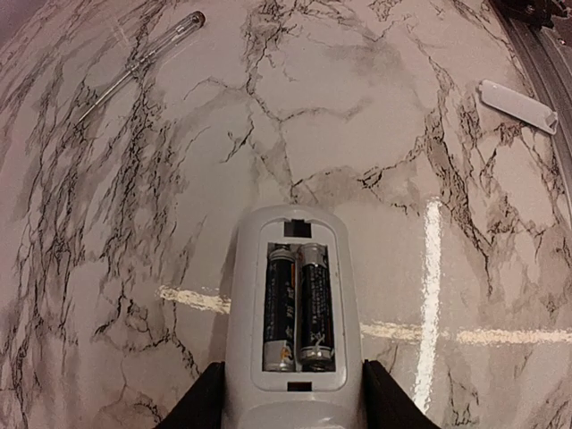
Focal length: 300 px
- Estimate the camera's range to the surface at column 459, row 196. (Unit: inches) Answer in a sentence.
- From the lens, the surface at column 459, row 196 is about 5.3 inches away.
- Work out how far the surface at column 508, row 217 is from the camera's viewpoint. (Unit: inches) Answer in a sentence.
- The estimated depth of the surface at column 508, row 217 from the camera is 5.1 inches.
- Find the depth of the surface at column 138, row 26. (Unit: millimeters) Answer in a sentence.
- The z-distance from the camera to the surface at column 138, row 26 is 219 millimeters.
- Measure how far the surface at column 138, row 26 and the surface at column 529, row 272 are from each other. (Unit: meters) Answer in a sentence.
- The real-world distance between the surface at column 138, row 26 and the surface at column 529, row 272 is approximately 0.352 meters.
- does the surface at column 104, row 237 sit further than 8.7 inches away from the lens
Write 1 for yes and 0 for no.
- 0
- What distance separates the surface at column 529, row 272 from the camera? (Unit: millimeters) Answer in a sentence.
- The surface at column 529, row 272 has a depth from the camera of 118 millimeters.
